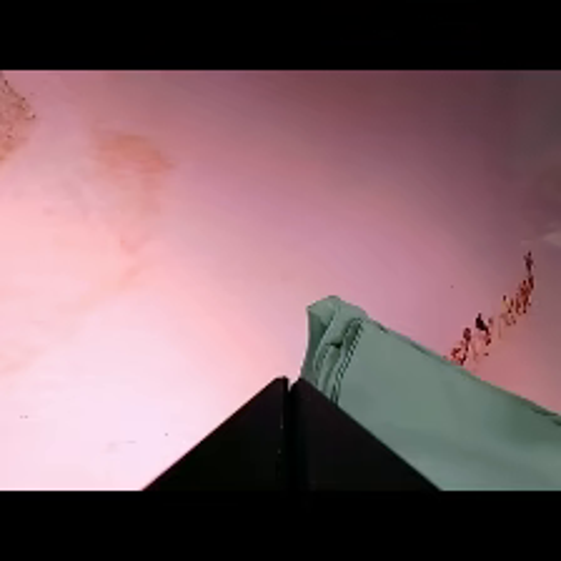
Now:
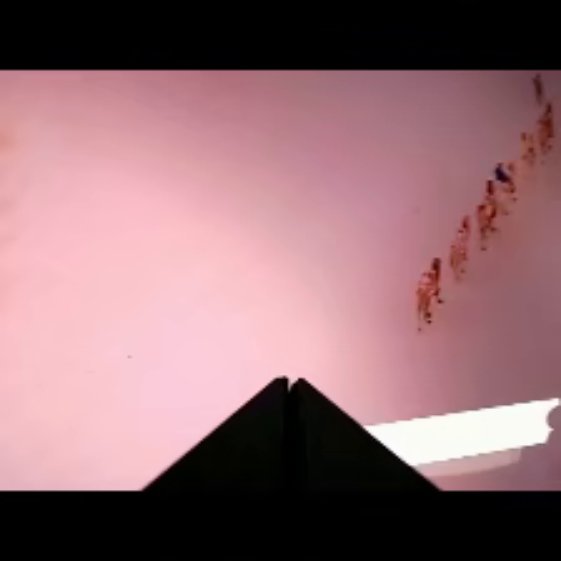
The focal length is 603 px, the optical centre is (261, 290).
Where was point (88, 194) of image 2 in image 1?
[164, 284]
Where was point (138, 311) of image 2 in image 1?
[186, 396]
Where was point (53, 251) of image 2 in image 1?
[125, 328]
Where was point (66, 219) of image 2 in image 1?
[141, 302]
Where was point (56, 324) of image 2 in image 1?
[113, 393]
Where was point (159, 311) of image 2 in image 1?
[203, 400]
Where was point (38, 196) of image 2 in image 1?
[122, 278]
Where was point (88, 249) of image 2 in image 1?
[155, 332]
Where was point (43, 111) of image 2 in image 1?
[142, 208]
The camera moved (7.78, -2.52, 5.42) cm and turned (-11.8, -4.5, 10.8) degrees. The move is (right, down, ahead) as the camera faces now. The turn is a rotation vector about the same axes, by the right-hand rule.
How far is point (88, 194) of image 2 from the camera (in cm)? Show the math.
Match in image 1: (164, 284)
Lens distortion: small
Corrected for the turn = (164, 284) rotated by (11.8, 4.5, -10.8) degrees = (199, 173)
Parallax in x = 199 - 88 = 111 px
Pixels from centre = 199 - 261 = -62 px
Depth = (focal length * move right - pixels from centre * move ahead) / parallax = (603 * 7.78 - (-62) * 5.42) / 111 = (4691.34 - (-336.04)) / 111 = 5027.38 / 111 = 45.3 cm
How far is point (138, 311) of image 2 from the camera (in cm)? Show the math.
Match in image 1: (186, 396)
Lens distortion: small
Corrected for the turn = (186, 396) rotated by (11.8, 4.5, -10.8) degrees = (244, 279)
Parallax in x = 244 - 138 = 106 px
Pixels from centre = 244 - 261 = -17 px
Depth = (focal length * move right - pixels from centre * move ahead) / parallax = (603 * 7.78 - (-17) * 5.42) / 106 = (4691.34 - (-92.14)) / 106 = 4783.48 / 106 = 45.1 cm
